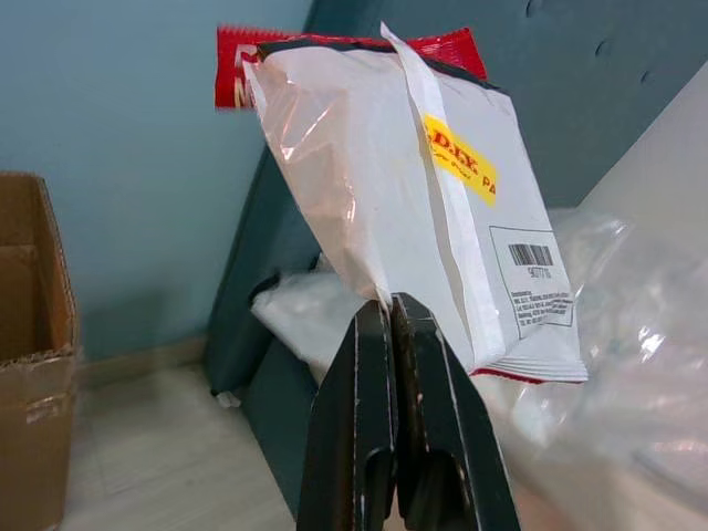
- the spot at pixel x=480, y=408 observed depth: 7.3 centimetres.
- depth of the spot at pixel x=257, y=63: 13.5 centimetres.
- range to the spot at pixel x=675, y=481: 39.2 centimetres.
- estimated depth of the spot at pixel x=596, y=433: 42.5 centimetres.
